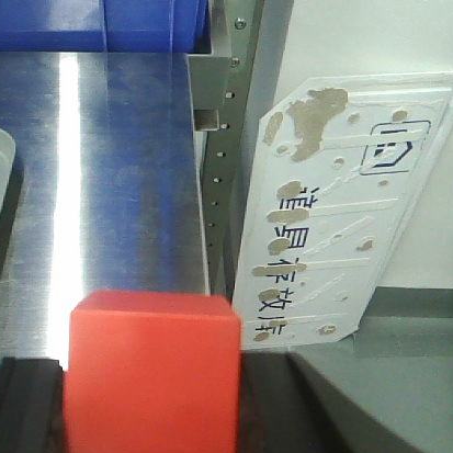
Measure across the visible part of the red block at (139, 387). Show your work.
Physical span ≈ 3.3 cm
Endpoints: (65, 384), (237, 392)
Apparent span = sqrt((237 - 65)^2 + (392 - 384)^2) = 172 px
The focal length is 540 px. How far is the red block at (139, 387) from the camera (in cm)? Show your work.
Depth = focal length * physical span / apparent span = 540 * 3.3 / 172 = 10.4 cm
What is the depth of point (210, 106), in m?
0.602
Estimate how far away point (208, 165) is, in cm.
80.2
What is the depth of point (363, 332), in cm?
125.3
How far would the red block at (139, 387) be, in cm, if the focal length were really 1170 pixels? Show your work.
Depth = focal length * physical span / apparent span = 1170 * 3.3 / 172 = 22.4 cm
